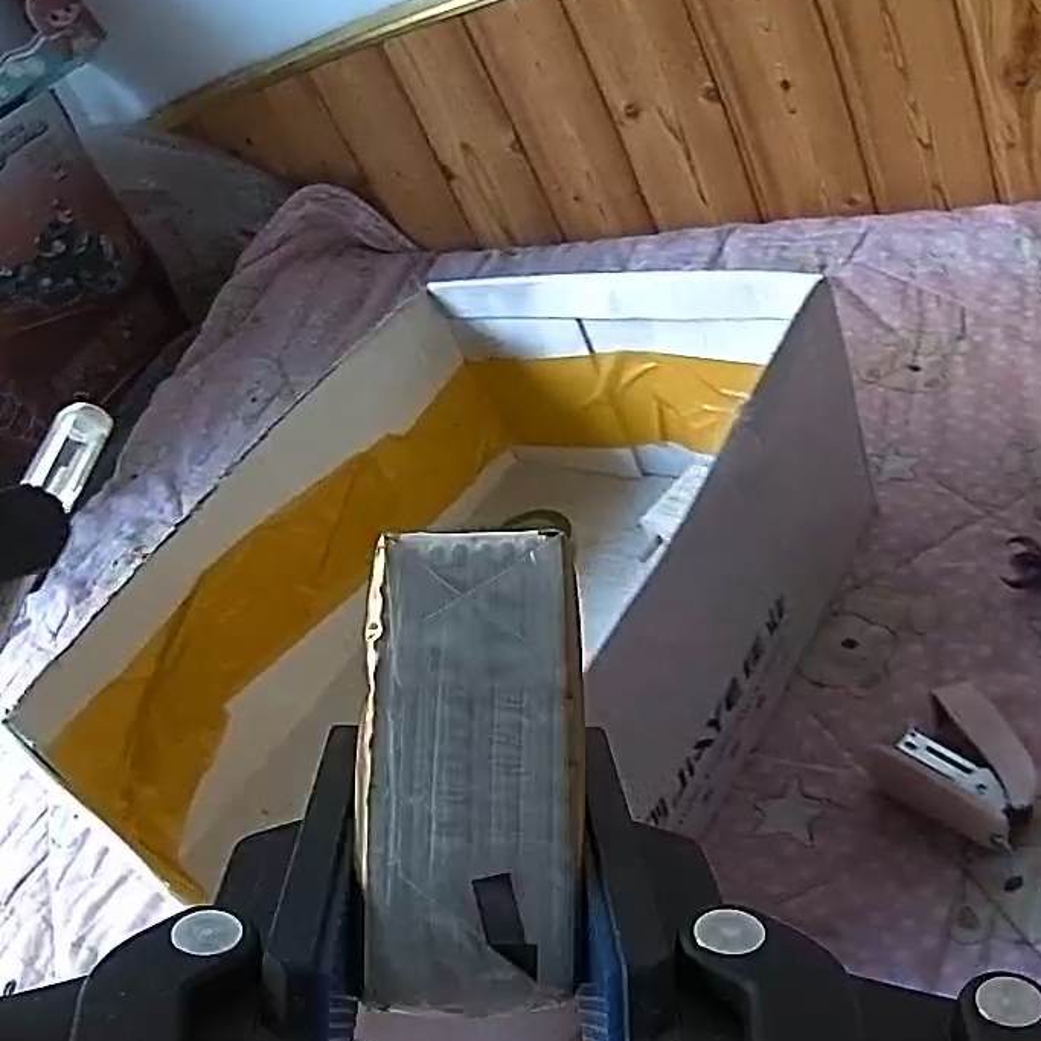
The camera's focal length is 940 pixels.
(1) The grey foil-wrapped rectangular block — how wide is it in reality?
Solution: approximately 2.3 centimetres
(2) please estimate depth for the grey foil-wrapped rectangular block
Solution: approximately 9.7 centimetres
